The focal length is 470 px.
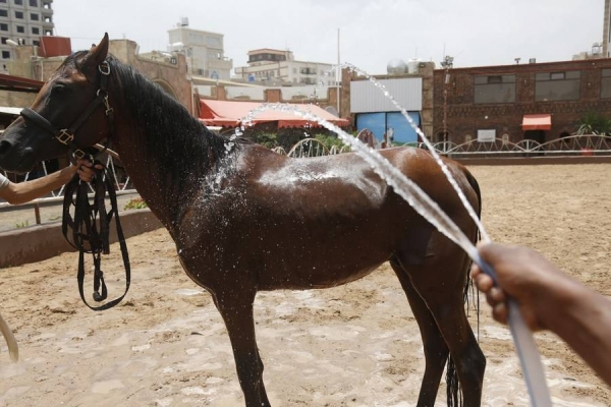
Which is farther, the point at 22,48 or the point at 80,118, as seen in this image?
the point at 22,48

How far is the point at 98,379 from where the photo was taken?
381 cm

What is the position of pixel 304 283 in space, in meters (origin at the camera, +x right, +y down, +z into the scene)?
(0.00, 0.48, 2.81)

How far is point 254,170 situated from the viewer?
2820mm

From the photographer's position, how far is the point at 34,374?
389cm

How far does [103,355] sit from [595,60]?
38.6m

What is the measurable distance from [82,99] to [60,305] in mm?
3898

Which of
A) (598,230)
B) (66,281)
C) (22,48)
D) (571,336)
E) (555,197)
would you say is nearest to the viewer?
(571,336)

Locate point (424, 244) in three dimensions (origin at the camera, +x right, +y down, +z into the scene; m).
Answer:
(0.68, 0.24, 2.68)

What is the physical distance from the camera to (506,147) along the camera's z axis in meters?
34.1

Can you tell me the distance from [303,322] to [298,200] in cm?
254

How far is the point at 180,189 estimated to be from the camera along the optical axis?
2.72 m

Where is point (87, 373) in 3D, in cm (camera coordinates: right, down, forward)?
(-182, 142, 390)

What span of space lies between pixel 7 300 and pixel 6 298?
8cm

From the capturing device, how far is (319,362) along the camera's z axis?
13.1 feet

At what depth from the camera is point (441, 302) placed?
2674 millimetres

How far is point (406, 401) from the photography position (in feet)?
11.1

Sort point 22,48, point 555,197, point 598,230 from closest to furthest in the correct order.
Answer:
1. point 598,230
2. point 555,197
3. point 22,48

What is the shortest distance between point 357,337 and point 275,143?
17.7m

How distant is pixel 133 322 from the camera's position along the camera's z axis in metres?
5.04

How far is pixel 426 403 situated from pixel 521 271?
2.39 metres

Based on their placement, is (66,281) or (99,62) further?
(66,281)
